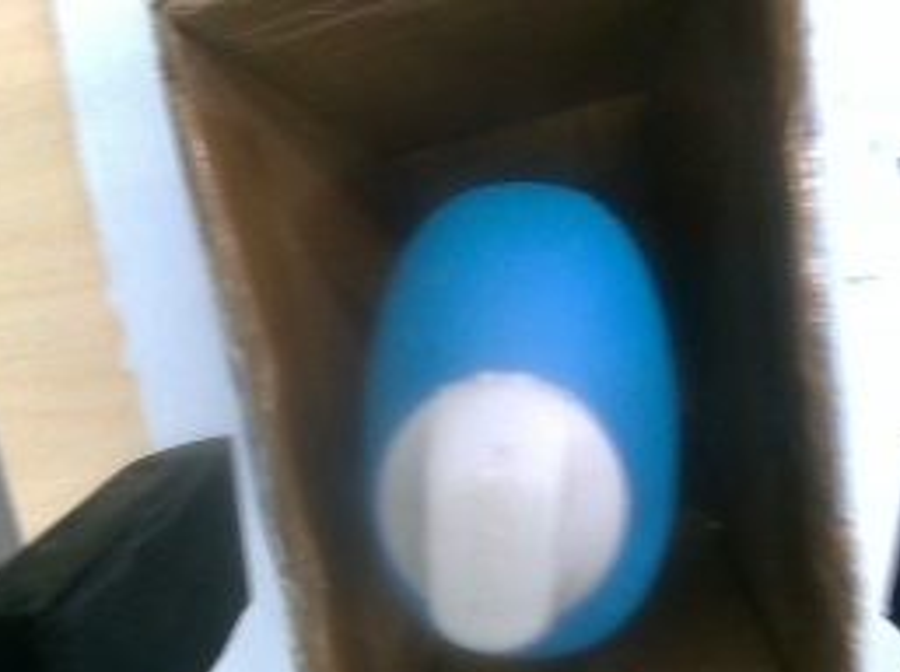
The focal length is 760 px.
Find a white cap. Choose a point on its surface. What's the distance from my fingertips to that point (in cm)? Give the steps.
Where the fingertips would meet: at (555, 471), depth ≈ 11.4 cm
White cap: at (520, 435), depth ≈ 9.4 cm
Forward = object depth - fingertip depth = 9.4 - 11.4 = -2.0 cm
Right of the fingertips ≈ -0.6 cm
Down from the fingertips ≈ -0.6 cm
Distance = √(forward² + right² + down²) = √((-2.0)² + (-0.6)² + (-0.6)²) = 2.2 cm
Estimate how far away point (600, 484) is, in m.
0.097
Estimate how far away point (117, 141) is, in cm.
30.4
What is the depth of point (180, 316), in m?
0.311
